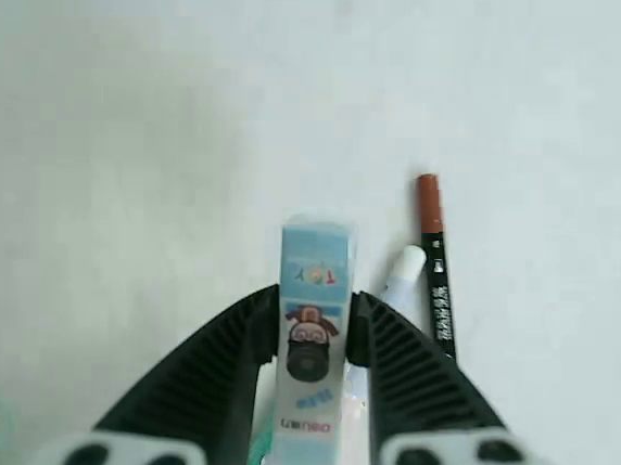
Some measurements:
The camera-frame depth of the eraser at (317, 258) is 12.8 cm.
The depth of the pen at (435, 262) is 21.2 cm.
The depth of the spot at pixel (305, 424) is 13.8 cm.
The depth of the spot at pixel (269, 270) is 21.8 cm.
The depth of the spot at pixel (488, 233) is 21.8 cm.
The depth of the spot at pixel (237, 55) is 20.3 cm.
